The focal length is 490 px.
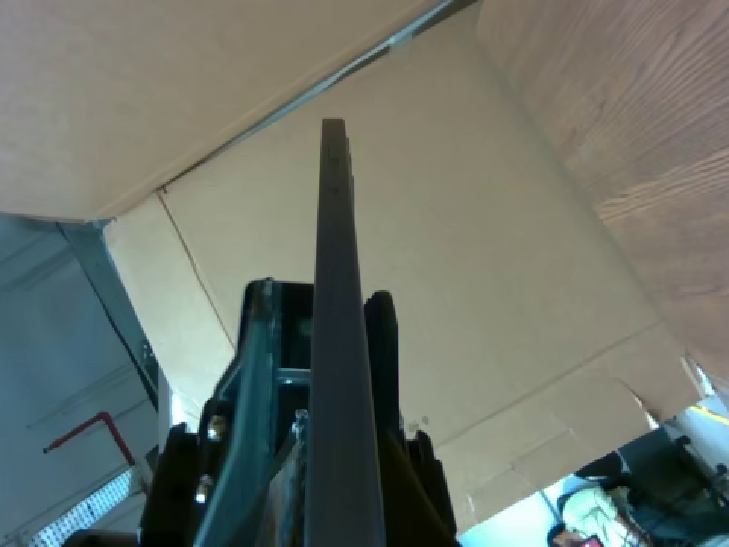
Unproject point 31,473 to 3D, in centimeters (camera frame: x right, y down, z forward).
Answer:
(-188.2, 112.8, 273.9)

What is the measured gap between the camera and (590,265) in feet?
2.703

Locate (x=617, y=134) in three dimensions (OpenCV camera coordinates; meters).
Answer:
(0.333, -0.183, 0.649)

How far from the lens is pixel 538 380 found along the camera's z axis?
0.824m

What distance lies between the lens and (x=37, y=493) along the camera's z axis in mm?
2711

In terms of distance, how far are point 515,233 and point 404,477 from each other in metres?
0.811

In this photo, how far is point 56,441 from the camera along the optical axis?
299.8 centimetres

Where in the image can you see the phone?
(331,198)

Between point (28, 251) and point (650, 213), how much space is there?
3.631 metres

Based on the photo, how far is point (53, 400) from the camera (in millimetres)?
3116

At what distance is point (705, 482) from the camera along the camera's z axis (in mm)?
2862

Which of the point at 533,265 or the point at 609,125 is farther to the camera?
the point at 533,265

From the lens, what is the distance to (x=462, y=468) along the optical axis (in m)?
0.824

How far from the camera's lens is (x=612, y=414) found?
2.671ft

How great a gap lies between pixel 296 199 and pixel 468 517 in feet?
2.015

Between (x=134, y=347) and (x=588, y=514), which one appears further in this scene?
(x=134, y=347)

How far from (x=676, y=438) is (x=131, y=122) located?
332.8 cm

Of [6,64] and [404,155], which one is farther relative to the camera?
[404,155]
